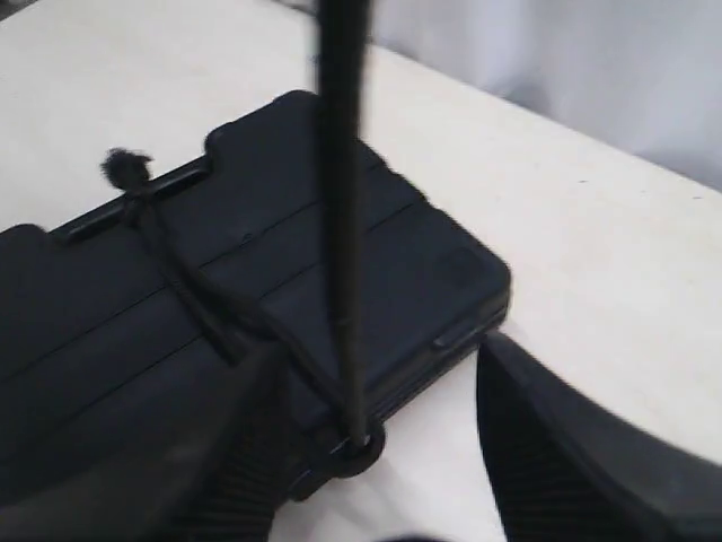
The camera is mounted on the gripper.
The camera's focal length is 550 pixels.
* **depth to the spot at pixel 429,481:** 11 inches
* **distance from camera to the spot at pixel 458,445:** 11 inches
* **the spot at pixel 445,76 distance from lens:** 19 inches
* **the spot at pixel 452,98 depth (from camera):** 18 inches
